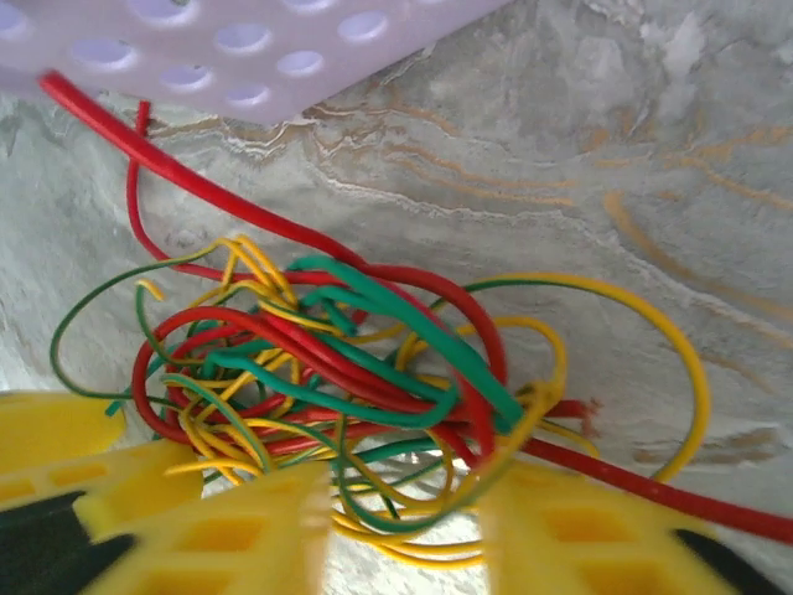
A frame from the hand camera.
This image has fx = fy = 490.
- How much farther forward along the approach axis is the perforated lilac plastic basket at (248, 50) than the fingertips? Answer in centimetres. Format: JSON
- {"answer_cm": 2.3}
